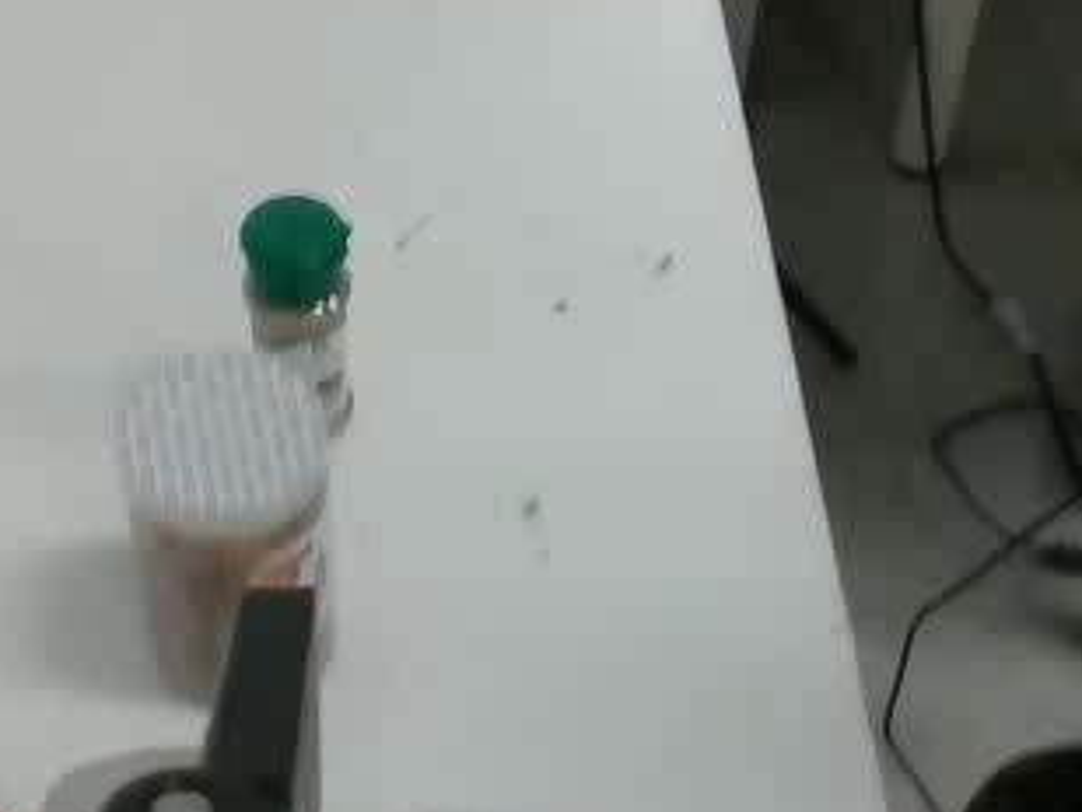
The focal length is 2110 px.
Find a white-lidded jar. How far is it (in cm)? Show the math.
Location: (222, 428)
Edges: (131, 525), (323, 525)
Span in pixels = 323 − 131 = 192 px
Real span ≈ 5.9 cm
Distance = focal length × real span ÷ span in pixels = 2110 × 5.9 ÷ 192 = 64.8 cm
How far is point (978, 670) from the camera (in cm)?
138.3
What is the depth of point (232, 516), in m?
0.624
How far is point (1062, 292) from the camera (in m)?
1.573
